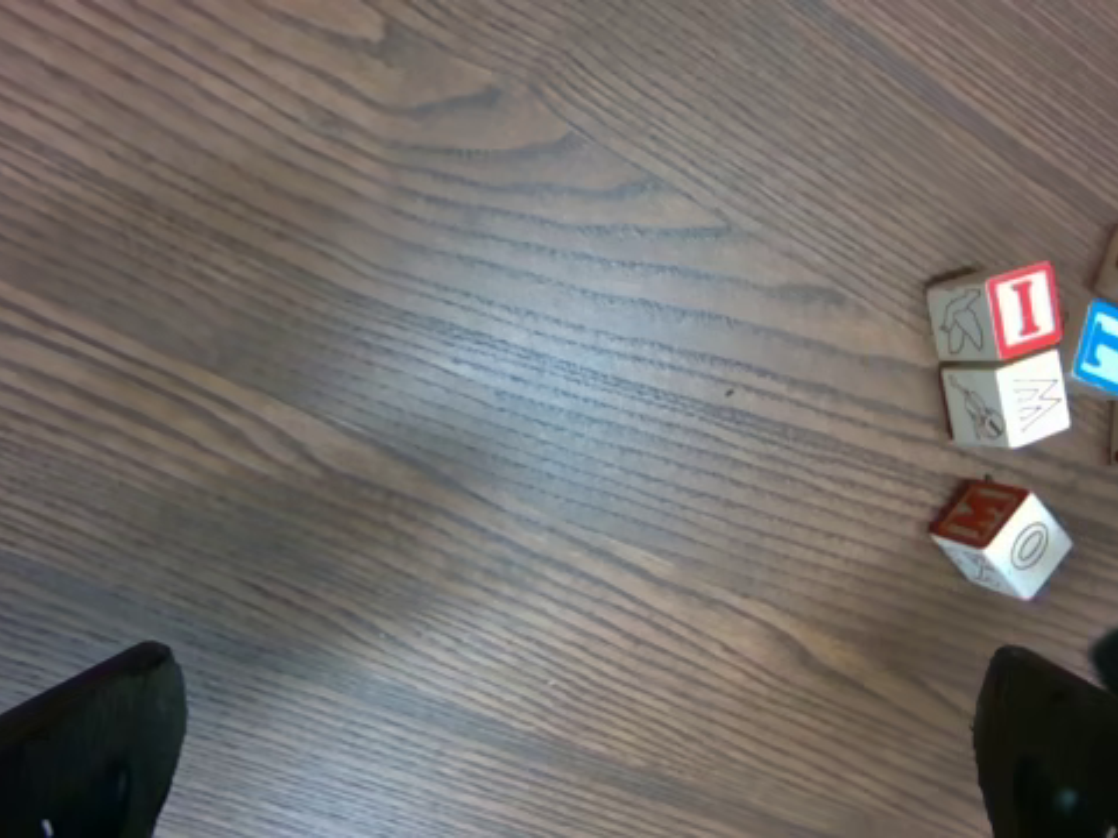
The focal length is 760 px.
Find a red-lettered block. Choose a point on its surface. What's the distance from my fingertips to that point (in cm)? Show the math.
Where the fingertips would meet: pixel (561, 688), depth ≈ 9.5 cm
Red-lettered block: pixel (998, 534), depth ≈ 27.5 cm
Forward = object depth − fingertip depth = 27.5 − 9.5 = 18.0 cm
Right of the fingertips ≈ 15.8 cm
Down from the fingertips ≈ 0.8 cm
Distance = √(forward² + right² + down²) = √(18.0² + 15.8² + 0.8²) = 24.0 cm
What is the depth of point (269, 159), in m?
0.228
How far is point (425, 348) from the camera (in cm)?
24.5
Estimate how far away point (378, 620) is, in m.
0.246
